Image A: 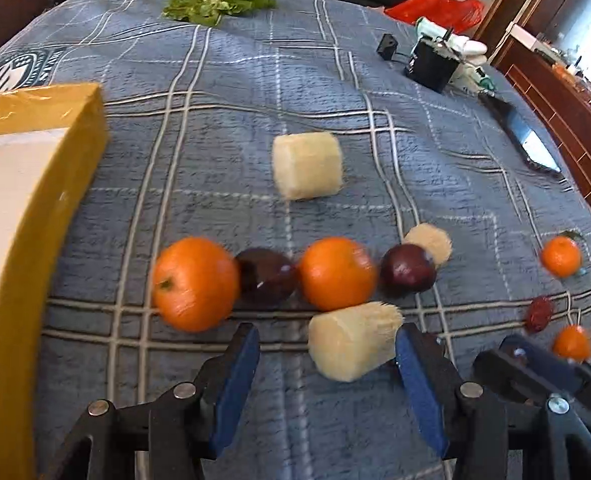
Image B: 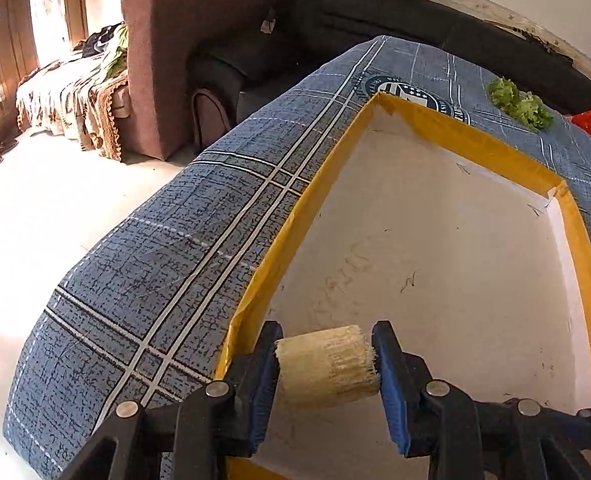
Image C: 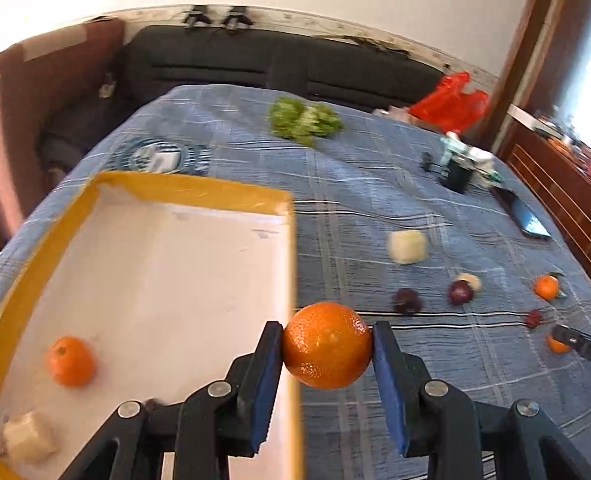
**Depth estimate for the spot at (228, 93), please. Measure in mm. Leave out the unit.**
627

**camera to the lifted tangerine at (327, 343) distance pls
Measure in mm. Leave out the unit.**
107

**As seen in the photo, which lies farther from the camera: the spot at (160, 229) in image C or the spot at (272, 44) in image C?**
spot at (272, 44) in image C

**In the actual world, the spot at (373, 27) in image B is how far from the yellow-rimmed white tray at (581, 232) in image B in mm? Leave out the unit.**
1407

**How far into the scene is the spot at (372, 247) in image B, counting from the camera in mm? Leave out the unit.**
194

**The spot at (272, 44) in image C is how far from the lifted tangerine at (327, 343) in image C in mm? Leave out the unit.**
1559

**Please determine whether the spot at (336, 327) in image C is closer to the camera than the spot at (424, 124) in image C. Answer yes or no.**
Yes.

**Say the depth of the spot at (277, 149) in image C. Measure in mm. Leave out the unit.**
472

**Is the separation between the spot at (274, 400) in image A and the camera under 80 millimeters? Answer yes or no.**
No.

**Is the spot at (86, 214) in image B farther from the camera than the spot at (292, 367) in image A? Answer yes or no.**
Yes.

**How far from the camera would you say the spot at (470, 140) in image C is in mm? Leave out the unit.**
1579

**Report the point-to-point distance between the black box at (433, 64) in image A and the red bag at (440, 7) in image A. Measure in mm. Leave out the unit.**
837

